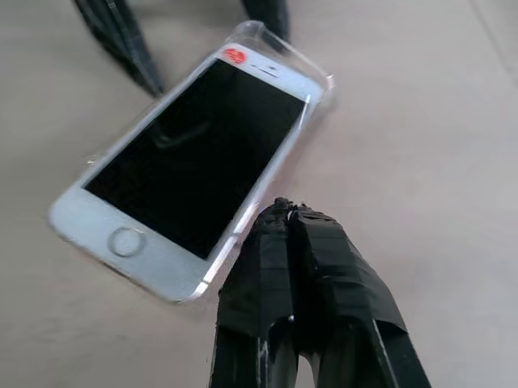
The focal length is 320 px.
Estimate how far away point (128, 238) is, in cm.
11.2
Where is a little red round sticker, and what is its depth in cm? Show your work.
Pixel: (238, 56)
Opposite edges: (224, 52), (245, 60)
Size in pixels = sqrt((245 - 224)**2 + (60 - 52)**2) = 22 px
Actual size ~ 1.1 cm
Distance = focal length * actual size / size in pixels = 320 * 1.1 / 22 = 16.0 cm
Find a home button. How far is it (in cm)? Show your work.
Pixel: (126, 242)
Opposite edges: (108, 242), (145, 242)
Size in pixels = 145 - 108 = 37 px
Actual size ~ 1.3 cm
Distance = focal length * actual size / size in pixels = 320 * 1.3 / 37 = 11.2 cm
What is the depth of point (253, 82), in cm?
15.5
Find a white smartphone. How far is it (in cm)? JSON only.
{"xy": [163, 208], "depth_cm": 11.8}
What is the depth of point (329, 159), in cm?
15.5
